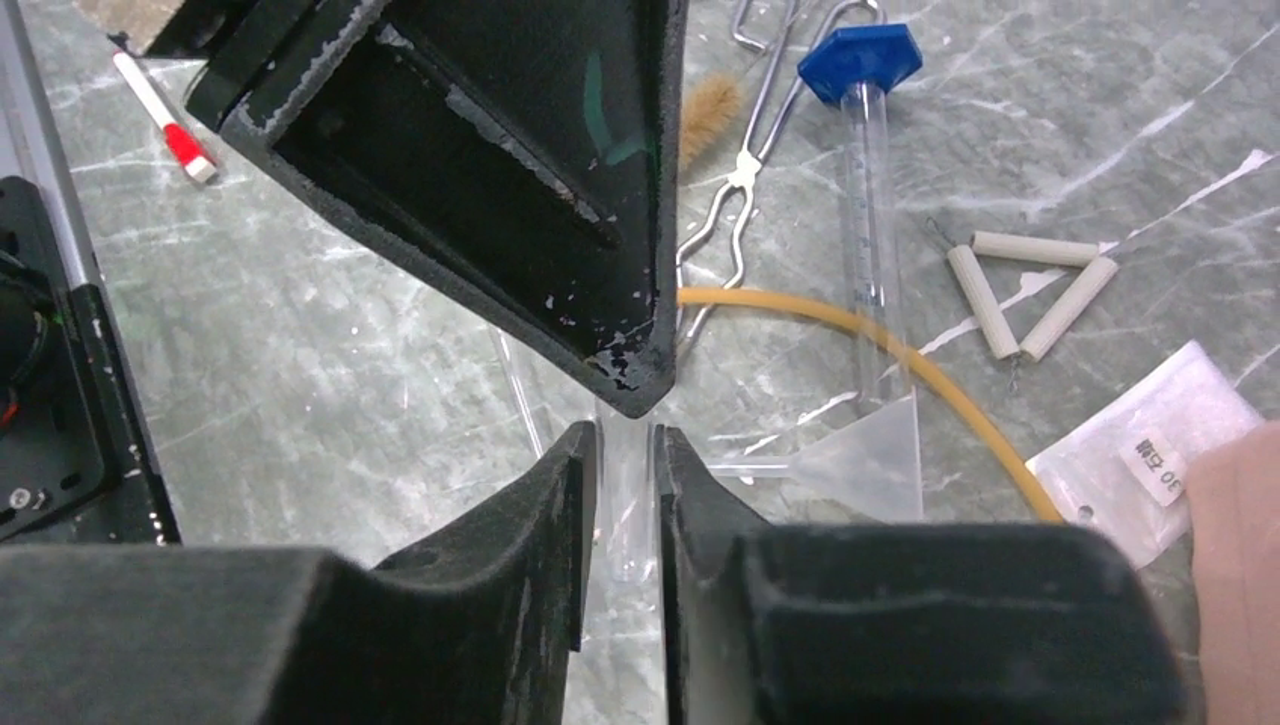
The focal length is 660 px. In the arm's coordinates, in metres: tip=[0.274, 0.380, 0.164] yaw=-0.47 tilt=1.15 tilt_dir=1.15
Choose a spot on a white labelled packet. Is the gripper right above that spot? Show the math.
White labelled packet: pixel (1184, 414)
Spot straight below the gripper: (674, 494)
Gap right in the image ≈ 0.220 m
Gap up in the image ≈ 0.032 m
Image right, in the arm's axes = (cos(yaw), sin(yaw)) = (cos(-0.47), sin(-0.47)) = (0.892, -0.453)
Image up, in the arm's axes = (-sin(yaw), cos(yaw)) = (0.453, 0.892)
Move = gap right × image right + gap up × image up = 0.220 × (0.892, -0.453) + 0.032 × (0.453, 0.892) = (0.211, -0.071) m
Goal = tip + move = (0.274, 0.380) + (0.211, -0.071) = (0.485, 0.309) m
Distance to move = √(0.211² + (-0.071)²) = 0.223 m
Lined up (within 0.02 m)? 0.223 ≥ 0.02, so no
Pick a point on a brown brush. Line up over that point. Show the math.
Brown brush: pixel (713, 101)
Spot straight below the gripper: (674, 494)
Gap right in the image ≈ 0.022 m
Gap up in the image ≈ 0.193 m
Image right, in the arm's axes = (cos(yaw), sin(yaw)) = (cos(-0.47), sin(-0.47)) = (0.892, -0.453)
Image up, in the arm's axes = (-sin(yaw), cos(yaw)) = (0.453, 0.892)
Move = gap right × image right + gap up × image up = 0.022 × (0.892, -0.453) + 0.193 × (0.453, 0.892) = (0.107, 0.162) m
Goal = tip + move = (0.274, 0.380) + (0.107, 0.162) = (0.381, 0.542) m
Distance to move = √(0.107² + 0.162²) = 0.194 m
Lined up to begin with (within 0.02 m)? 0.194 ≥ 0.02, so no
